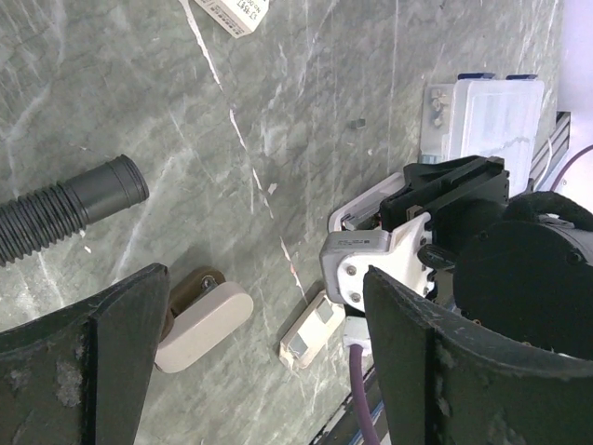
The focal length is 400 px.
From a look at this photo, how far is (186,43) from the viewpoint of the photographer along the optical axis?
0.704ft

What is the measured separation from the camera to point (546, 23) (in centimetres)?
56.7

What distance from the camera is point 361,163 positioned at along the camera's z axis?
13.60 inches

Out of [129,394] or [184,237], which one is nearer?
[129,394]

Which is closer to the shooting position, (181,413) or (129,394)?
(129,394)

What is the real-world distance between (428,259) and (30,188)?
0.223 meters

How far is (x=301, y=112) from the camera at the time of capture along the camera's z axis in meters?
0.285

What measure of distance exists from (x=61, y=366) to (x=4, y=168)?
13.5 centimetres

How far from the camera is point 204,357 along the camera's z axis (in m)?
0.272

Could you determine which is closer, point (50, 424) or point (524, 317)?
point (50, 424)

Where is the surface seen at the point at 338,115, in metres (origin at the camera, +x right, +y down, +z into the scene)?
(0.032, -0.082, 0.312)

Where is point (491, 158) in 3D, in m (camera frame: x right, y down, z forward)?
(0.139, -0.045, 0.290)

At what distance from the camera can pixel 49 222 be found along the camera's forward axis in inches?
6.55

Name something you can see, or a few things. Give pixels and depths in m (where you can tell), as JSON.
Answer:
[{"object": "clear compartment box", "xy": [483, 115]}, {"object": "small white box", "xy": [311, 330], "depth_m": 0.338}, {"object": "black ribbed hose", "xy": [7, 237], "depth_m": 0.157}]

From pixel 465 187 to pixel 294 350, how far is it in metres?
0.180

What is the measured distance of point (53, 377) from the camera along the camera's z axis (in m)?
0.073

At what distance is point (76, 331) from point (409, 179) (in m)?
0.297

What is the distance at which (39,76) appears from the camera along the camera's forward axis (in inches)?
6.74
